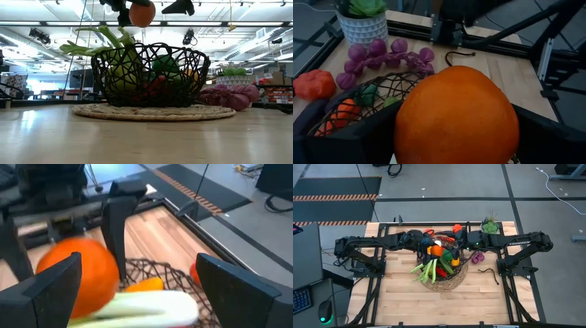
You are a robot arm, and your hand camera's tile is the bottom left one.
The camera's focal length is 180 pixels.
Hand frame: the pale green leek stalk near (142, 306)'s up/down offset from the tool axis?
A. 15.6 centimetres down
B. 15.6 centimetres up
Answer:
A. 15.6 centimetres down
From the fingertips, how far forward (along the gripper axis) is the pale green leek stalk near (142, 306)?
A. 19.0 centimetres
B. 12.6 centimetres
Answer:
B. 12.6 centimetres
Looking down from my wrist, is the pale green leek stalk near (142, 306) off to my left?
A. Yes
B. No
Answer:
B. No
